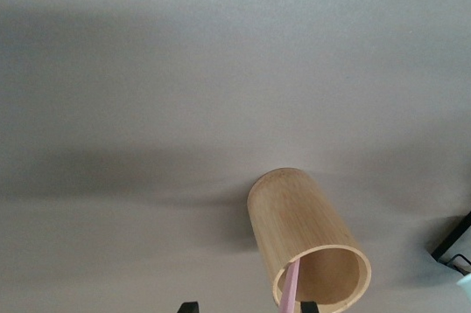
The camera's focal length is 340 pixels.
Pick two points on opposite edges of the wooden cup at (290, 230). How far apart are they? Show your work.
Actual span ≈ 14.5 cm
Edges: (258, 179), (341, 311)
Apparent span = √((341 − 258)² + (311 − 179)²) = 156 px
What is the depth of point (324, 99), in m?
0.32
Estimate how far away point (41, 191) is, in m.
0.30
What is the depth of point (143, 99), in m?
0.28
